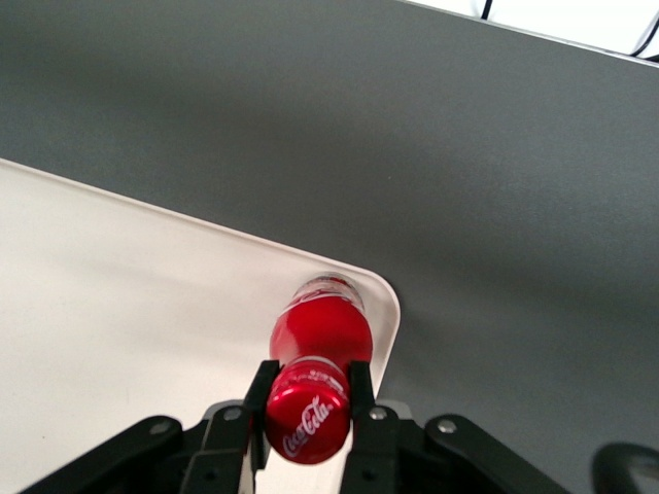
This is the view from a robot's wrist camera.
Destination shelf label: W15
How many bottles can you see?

There is one bottle.

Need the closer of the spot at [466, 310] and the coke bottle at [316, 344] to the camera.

the coke bottle at [316, 344]

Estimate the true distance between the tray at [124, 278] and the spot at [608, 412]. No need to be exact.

about 381mm

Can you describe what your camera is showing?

A red Coca-Cola bottle is between two black gripper fingers, over the corner of a white tray on a dark grey surface.

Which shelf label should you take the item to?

Shelf W15

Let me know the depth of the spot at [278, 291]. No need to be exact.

about 297mm

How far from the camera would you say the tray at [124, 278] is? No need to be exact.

about 299mm

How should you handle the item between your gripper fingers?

Hold it firmly enough that it doesn't slip, but don't squeeze so hard that it gets crushed.

